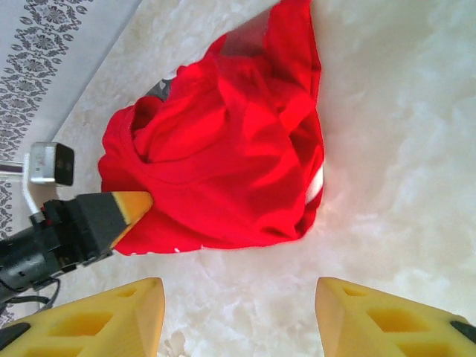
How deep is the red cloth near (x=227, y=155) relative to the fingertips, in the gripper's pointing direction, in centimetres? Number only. 11.4
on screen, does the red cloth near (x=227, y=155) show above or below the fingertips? above
